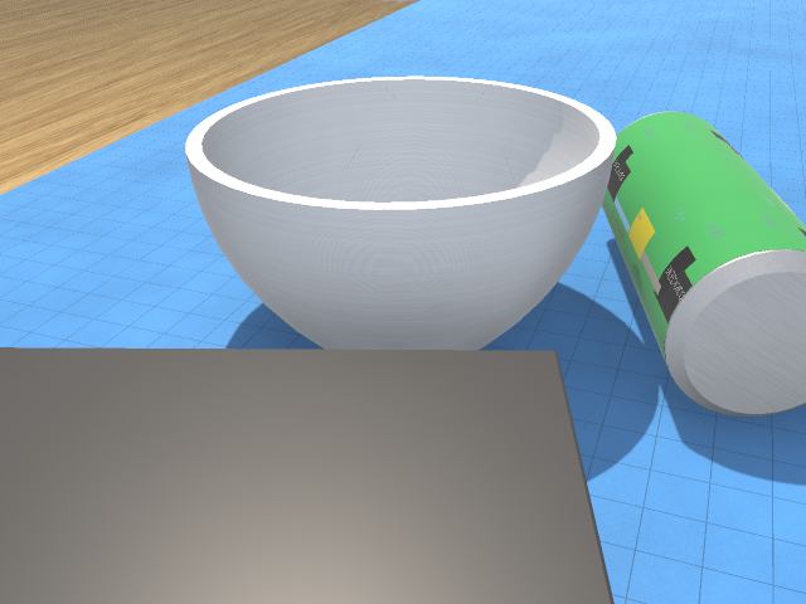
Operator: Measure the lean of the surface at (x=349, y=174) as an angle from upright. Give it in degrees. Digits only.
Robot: 23
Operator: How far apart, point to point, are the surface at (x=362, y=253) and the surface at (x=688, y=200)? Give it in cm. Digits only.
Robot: 11
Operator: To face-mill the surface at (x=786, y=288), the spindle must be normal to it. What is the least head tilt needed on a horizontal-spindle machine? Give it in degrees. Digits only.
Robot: 0
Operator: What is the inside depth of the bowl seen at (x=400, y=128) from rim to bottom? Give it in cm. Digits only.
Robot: 6
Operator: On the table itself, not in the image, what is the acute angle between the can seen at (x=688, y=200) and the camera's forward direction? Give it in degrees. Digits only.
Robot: 4
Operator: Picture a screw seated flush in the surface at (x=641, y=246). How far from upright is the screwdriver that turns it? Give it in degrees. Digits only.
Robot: 75
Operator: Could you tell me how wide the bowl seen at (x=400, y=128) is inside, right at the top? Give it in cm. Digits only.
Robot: 12
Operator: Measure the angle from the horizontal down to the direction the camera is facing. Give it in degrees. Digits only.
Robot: 29
